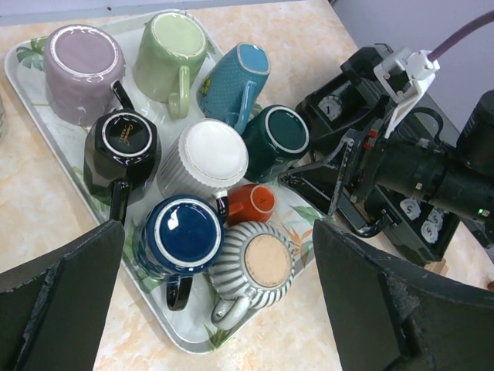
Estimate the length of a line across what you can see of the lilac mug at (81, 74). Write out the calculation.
Real size ~ 9.0 cm
Edge pixels: (45, 81), (124, 67)
Size in the image = sqrt((124 - 45)**2 + (81 - 67)**2) = 80 px
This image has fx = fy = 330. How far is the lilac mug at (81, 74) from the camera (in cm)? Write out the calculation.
Depth = focal length * real size / size in the image = 330 * 9.0 / 80 = 37.1 cm
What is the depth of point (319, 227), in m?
0.141
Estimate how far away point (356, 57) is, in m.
0.464
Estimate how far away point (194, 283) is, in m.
0.410
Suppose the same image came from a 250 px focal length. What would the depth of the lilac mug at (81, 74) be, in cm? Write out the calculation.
Depth = focal length * real size / size in the image = 250 * 9.0 / 80 = 28.1 cm
